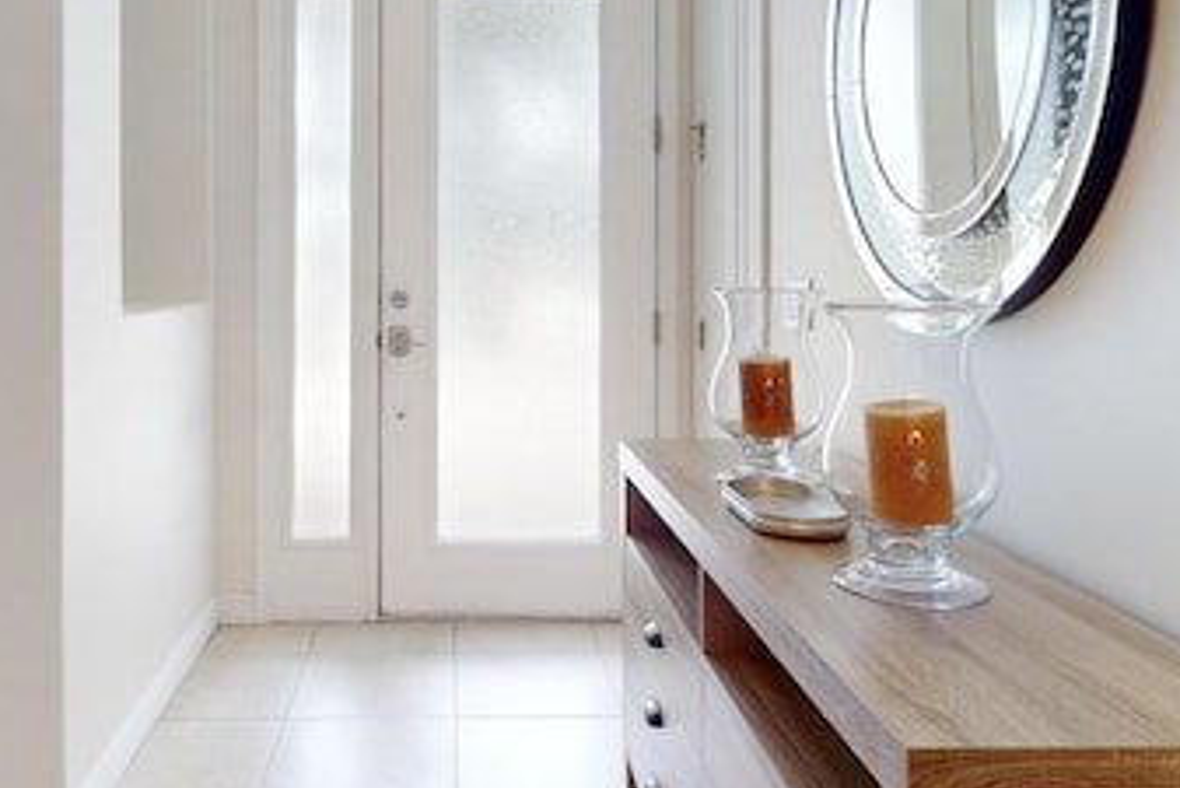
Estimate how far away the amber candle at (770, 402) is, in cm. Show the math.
Endpoints: (763, 354), (768, 440)
Actual size ≈ 14.5 cm
Size in pixels = √((768 - 763)² + (440 - 354)²) = 86 px
Focal length ≈ 990 px
Distance from the camera = focal length · actual size / size in pixels = 990 · 14.5 / 86 = 166.9 cm
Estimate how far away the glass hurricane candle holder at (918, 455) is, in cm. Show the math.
Endpoints: (908, 302), (908, 609)
Actual size ≈ 35.5 cm
Size in pixels = 609 - 302 = 307 px
Distance from the camera = focal length · actual size / size in pixels = 990 · 35.5 / 307 = 114.5 cm
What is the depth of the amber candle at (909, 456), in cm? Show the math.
Endpoints: (904, 399), (914, 528)
Actual size ≈ 14.7 cm
Size in pixels = √((914 - 904)² + (528 - 399)²) = 129 px
Distance from the camera = focal length · actual size / size in pixels = 990 · 14.7 / 129 = 112.8 cm
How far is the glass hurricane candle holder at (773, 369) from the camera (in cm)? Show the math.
Endpoints: (764, 285), (767, 477)
Actual size ≈ 33.0 cm
Size in pixels = √((767 - 764)² + (477 - 285)²) = 192 px
Distance from the camera = focal length · actual size / size in pixels = 990 · 33.0 / 192 = 170.2 cm
